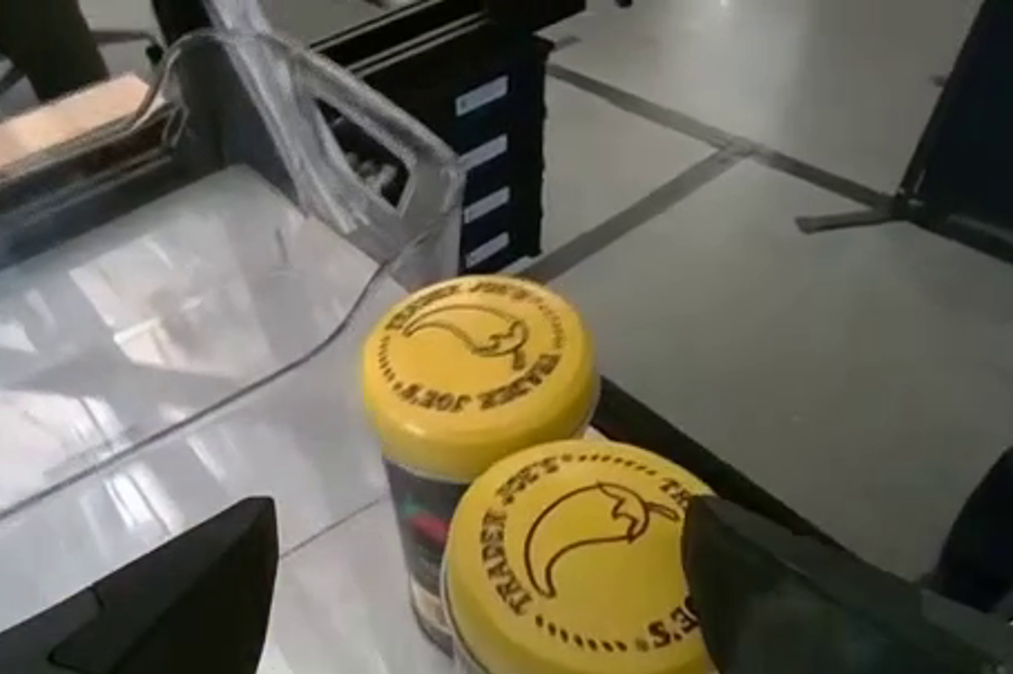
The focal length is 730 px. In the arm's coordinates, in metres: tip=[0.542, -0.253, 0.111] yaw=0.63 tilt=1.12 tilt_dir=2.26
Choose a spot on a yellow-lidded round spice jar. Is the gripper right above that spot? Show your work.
Yellow-lidded round spice jar: at (583, 659)
Going straight down, the gripper lands at: (491, 559)
Offset right in the image ≈ 0.011 m
Offset up in the image ≈ -0.017 m
Image right, in the arm's axes = (cos(yaw), sin(yaw)) = (cos(0.63), sin(0.63)) = (0.808, 0.589)
Image up, in the arm's axes = (-sin(yaw), cos(yaw)) = (-0.589, 0.808)
Move = offset right × image right + offset up × image up = 0.011 × (0.808, 0.589) + (-0.017) × (-0.589, 0.808) = (0.019, -0.007) m
Target = tip + move = (0.542, -0.253) + (0.019, -0.007) = (0.561, -0.260) m
Length of the move = √(0.019² + (-0.007)²) = 0.02025 m
Lined up (within 0.02 m)? 0.02025 ≥ 0.02, so no
